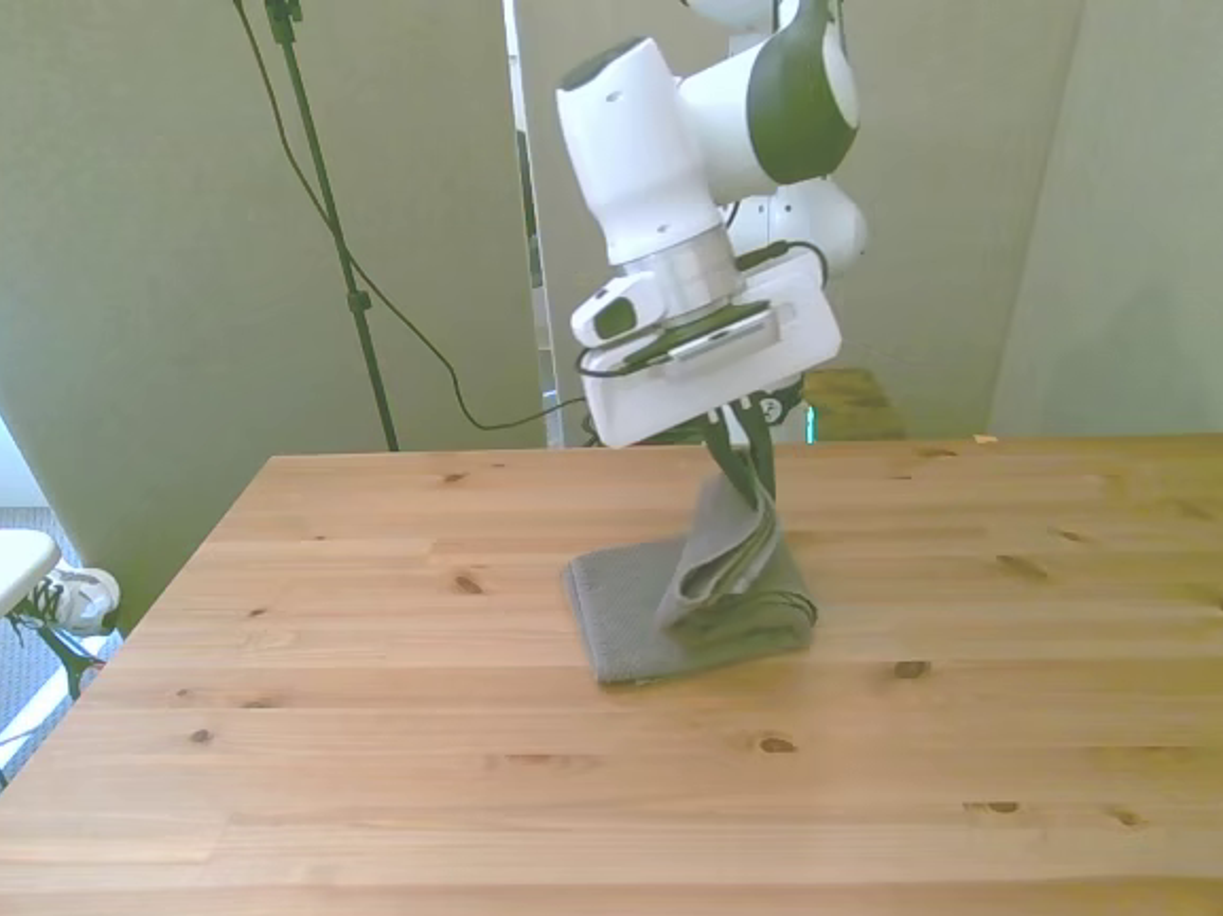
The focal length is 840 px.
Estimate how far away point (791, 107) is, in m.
0.56
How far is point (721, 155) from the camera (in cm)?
59.8
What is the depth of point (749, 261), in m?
0.62
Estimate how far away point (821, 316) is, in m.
0.63
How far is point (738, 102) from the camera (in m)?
0.57
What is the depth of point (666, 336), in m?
0.61
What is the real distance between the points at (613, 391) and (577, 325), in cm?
5.6
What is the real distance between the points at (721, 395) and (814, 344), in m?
0.08
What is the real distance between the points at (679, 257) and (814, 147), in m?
0.12
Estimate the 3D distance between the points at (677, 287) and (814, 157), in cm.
13.0
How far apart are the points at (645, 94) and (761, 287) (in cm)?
15.4
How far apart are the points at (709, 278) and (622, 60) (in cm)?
14.7
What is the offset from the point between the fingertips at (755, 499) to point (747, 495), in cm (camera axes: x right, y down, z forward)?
-0.9, -0.3, -1.5
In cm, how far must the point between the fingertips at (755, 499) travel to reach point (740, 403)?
8.5
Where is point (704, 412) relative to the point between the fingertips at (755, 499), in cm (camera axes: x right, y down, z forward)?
-4.5, -6.6, -4.3
